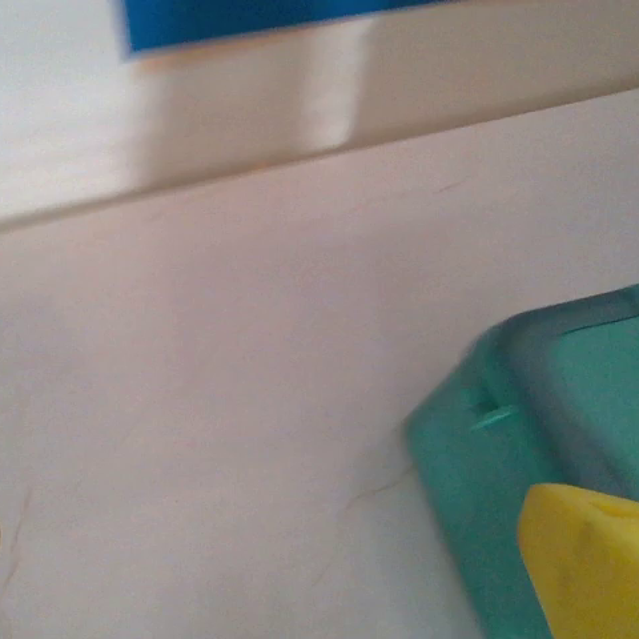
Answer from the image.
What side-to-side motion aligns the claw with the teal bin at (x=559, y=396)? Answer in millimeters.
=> right 128
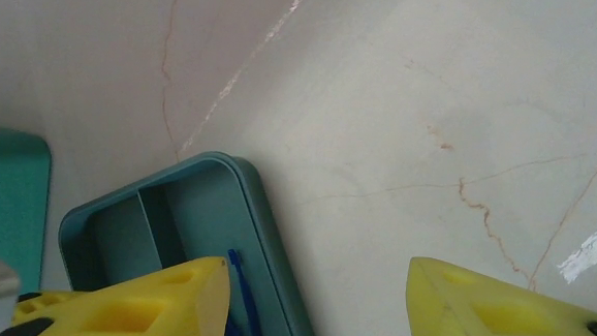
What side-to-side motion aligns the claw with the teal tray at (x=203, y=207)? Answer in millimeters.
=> left 75
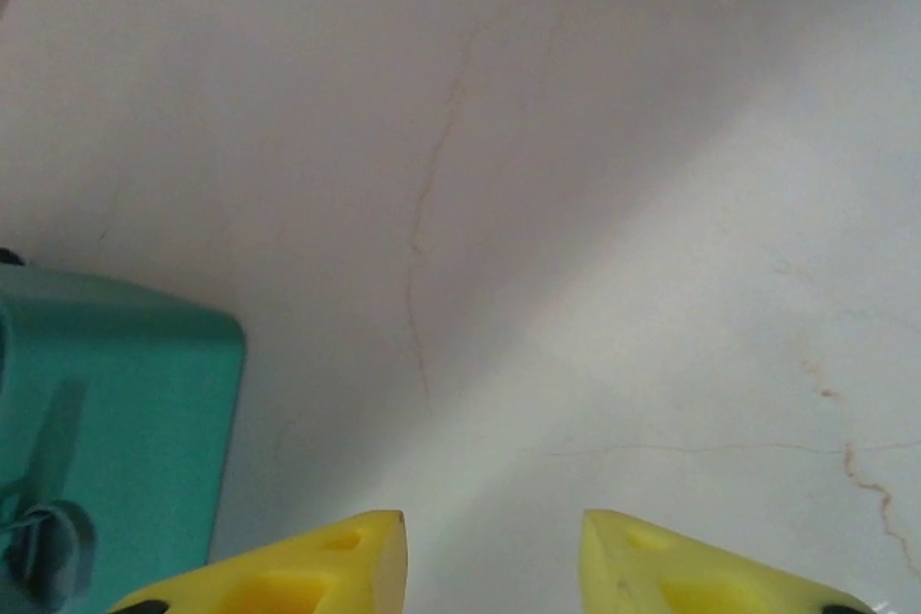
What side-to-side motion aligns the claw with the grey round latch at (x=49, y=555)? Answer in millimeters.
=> left 189
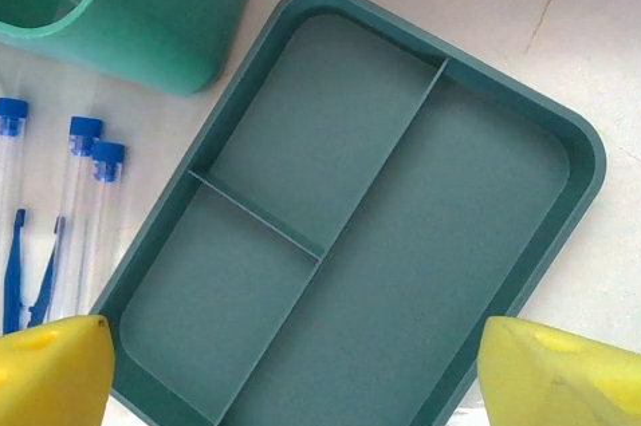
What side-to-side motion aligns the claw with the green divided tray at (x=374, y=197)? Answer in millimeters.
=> right 37
